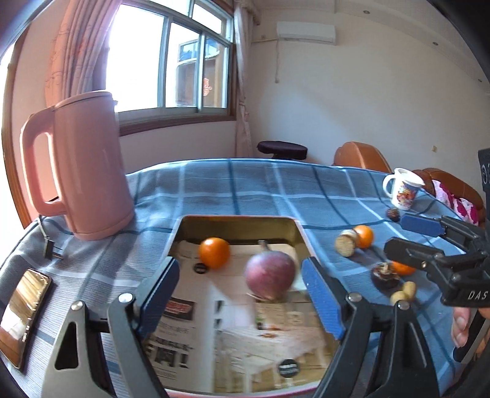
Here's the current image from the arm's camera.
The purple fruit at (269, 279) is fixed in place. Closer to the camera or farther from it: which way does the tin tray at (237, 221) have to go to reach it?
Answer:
closer
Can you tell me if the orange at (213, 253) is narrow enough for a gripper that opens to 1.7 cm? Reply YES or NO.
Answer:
NO
